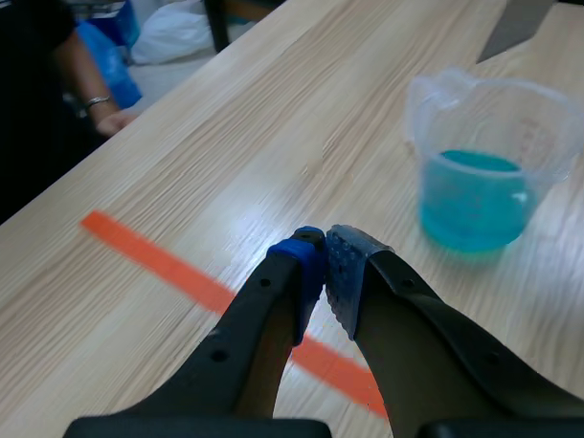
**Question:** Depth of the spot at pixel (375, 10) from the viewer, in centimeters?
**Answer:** 50.5 centimeters

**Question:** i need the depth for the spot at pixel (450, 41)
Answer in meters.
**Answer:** 0.444 meters

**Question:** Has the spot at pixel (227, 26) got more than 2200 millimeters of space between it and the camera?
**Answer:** no

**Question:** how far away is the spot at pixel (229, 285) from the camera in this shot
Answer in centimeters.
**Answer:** 27.4 centimeters

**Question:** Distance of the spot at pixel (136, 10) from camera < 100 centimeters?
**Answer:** no

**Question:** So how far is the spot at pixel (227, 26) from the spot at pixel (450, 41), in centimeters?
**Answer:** 115.6 centimeters

